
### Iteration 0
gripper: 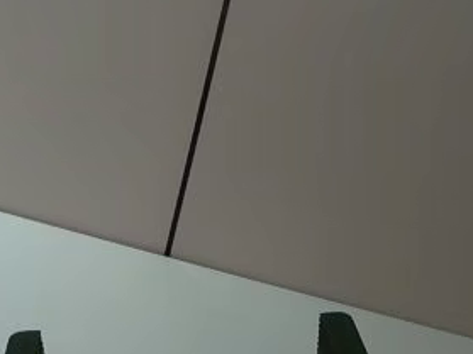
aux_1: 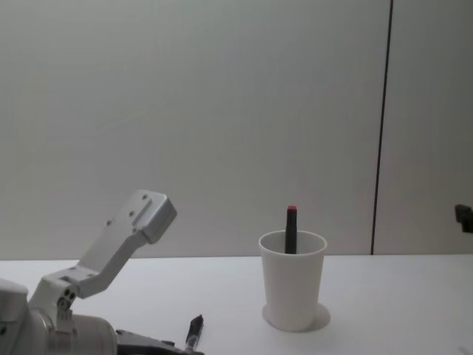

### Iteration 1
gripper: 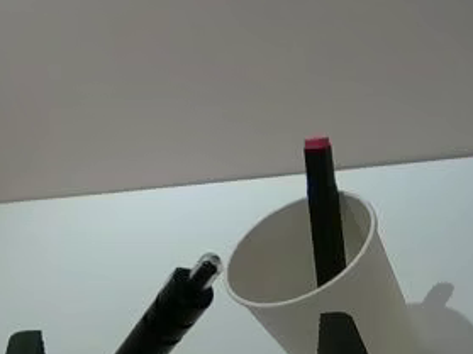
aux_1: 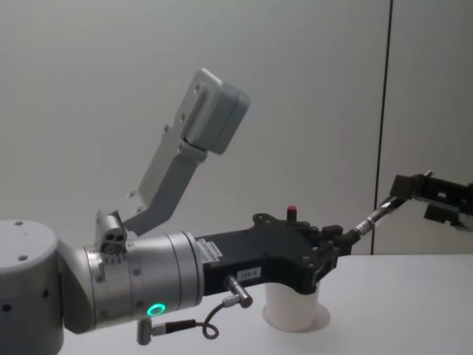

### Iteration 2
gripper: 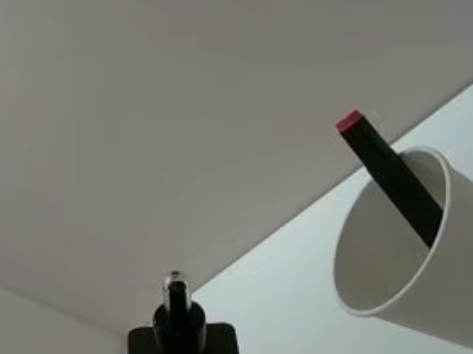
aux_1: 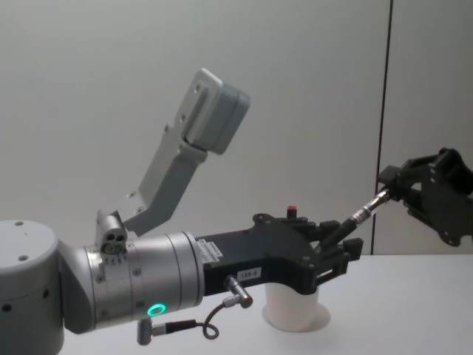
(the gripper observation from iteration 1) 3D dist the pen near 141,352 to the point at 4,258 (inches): 27.6
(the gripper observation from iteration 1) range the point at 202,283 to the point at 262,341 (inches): 14.2
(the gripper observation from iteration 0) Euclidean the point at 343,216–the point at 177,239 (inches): 5.0
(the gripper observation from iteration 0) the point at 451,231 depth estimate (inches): 19.1
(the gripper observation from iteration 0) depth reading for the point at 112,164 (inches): 19.3
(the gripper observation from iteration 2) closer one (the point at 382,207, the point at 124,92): point at 382,207
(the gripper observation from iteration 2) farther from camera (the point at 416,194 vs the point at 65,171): point at 65,171
